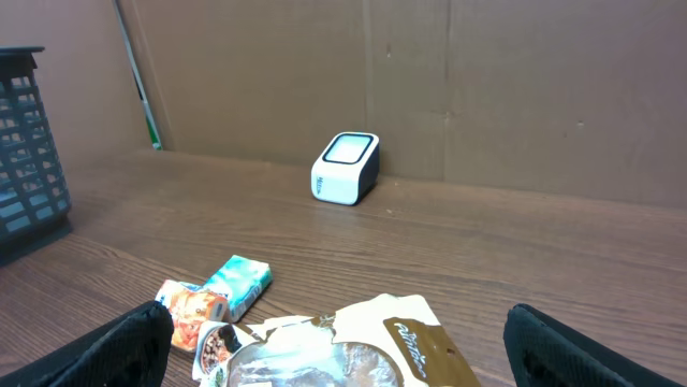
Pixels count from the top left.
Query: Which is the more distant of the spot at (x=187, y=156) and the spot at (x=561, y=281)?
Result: The spot at (x=187, y=156) is further away.
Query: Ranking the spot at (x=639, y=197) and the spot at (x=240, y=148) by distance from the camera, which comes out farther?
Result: I'd go with the spot at (x=240, y=148).
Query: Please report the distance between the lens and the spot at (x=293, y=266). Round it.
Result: Close to 0.44 m.
